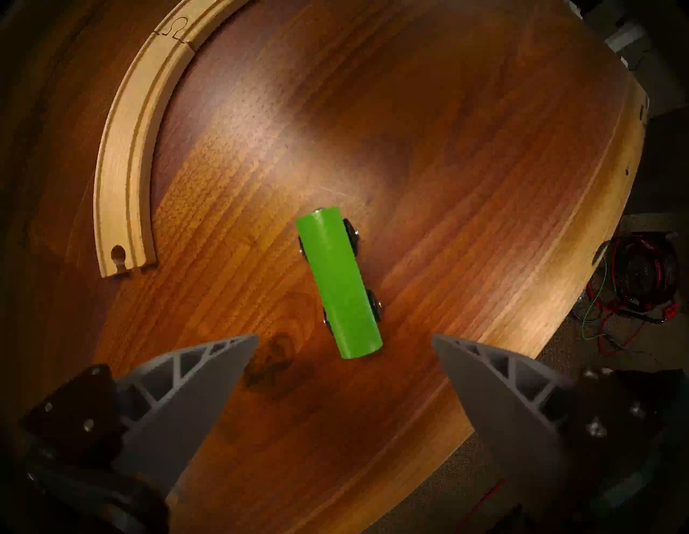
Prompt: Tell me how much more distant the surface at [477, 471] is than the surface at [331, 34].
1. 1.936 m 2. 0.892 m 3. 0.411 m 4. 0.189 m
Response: 2

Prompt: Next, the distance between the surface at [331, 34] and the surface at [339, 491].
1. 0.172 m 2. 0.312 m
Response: 2

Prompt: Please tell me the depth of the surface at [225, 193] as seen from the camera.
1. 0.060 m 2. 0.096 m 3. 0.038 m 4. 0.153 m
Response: 4

